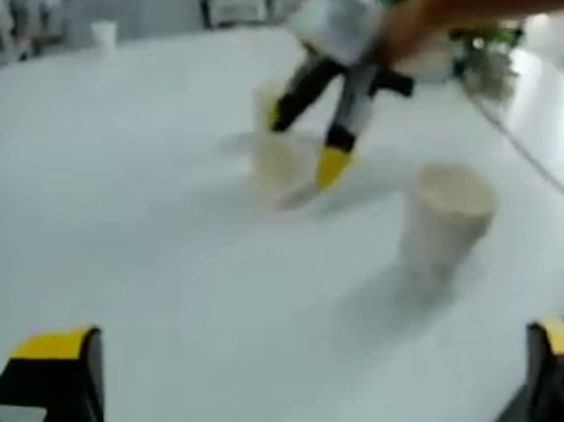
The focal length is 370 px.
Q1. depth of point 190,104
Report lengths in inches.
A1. Its depth is about 25.5 in.

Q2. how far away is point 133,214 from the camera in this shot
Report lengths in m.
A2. Approximately 0.392 m.

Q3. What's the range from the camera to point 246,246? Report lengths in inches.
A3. That's 14.5 in.

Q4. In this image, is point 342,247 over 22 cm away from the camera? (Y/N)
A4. Y.

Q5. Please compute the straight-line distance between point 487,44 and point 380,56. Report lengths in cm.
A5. I get 68.5 cm.

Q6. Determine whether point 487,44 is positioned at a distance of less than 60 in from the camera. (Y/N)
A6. Y.

